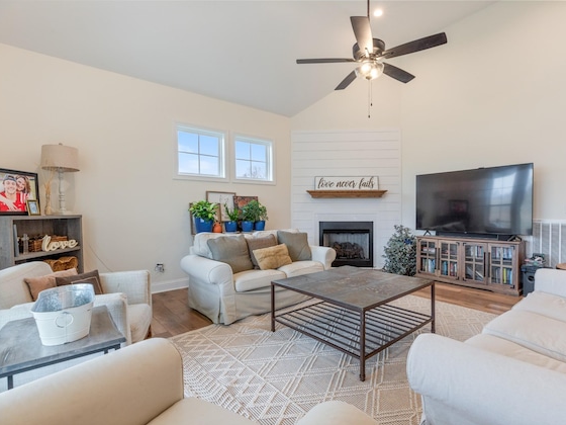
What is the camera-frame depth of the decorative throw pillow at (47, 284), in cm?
179.8
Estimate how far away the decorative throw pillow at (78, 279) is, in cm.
200.0
